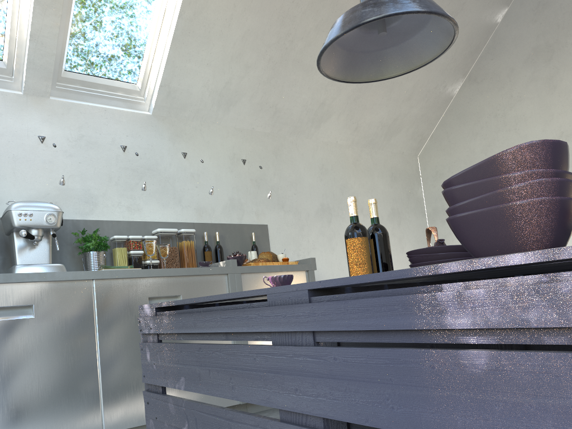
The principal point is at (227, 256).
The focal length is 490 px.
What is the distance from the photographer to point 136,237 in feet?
11.7

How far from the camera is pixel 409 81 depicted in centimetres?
498

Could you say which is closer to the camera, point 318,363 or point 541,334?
point 541,334

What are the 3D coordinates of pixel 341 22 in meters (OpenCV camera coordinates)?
(0.35, -0.70, 1.46)

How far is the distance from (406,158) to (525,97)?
4.28 feet

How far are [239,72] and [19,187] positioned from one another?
2000 mm

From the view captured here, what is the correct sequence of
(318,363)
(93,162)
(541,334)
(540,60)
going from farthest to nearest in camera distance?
(540,60) > (93,162) > (318,363) > (541,334)

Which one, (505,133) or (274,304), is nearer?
(274,304)

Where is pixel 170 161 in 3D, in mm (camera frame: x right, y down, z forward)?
(-443, -773, 3971)

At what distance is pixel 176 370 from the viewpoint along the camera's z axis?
1.37 metres

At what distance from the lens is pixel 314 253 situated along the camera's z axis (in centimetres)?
470

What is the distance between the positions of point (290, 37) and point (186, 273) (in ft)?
7.34

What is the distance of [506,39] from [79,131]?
14.3 feet

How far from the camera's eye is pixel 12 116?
3.34m

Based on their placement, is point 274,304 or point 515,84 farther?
point 515,84

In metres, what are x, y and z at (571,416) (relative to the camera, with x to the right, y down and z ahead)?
(0.39, 0.18, 0.56)

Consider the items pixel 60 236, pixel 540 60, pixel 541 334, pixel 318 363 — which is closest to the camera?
pixel 541 334

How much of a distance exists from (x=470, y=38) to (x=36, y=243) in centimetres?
469

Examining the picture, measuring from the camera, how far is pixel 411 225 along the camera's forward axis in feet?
18.3

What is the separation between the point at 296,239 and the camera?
15.1 ft

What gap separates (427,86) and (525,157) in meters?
4.87

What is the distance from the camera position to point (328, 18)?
4.09 meters

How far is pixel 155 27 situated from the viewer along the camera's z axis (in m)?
3.65
